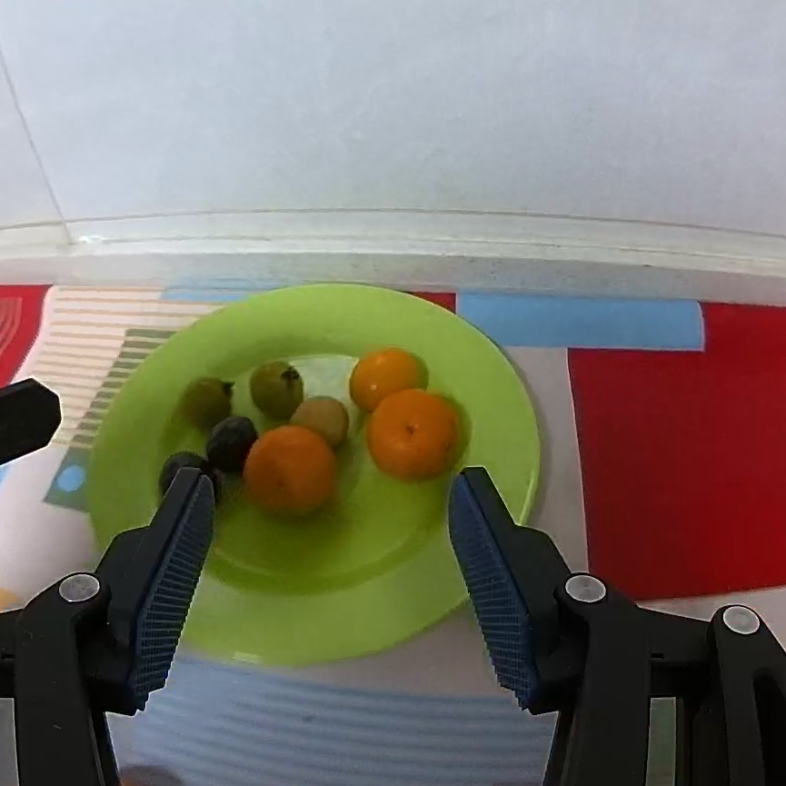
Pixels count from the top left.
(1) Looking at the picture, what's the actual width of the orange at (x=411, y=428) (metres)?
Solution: Approximately 0.039 metres.
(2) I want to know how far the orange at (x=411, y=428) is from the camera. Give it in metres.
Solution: Approximately 0.234 metres.
